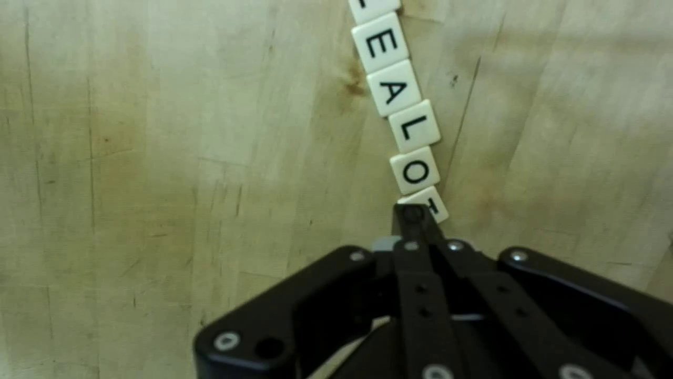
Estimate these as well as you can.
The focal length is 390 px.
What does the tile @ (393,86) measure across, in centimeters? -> 1.9 centimeters
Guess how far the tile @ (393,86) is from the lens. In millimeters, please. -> 161 millimeters
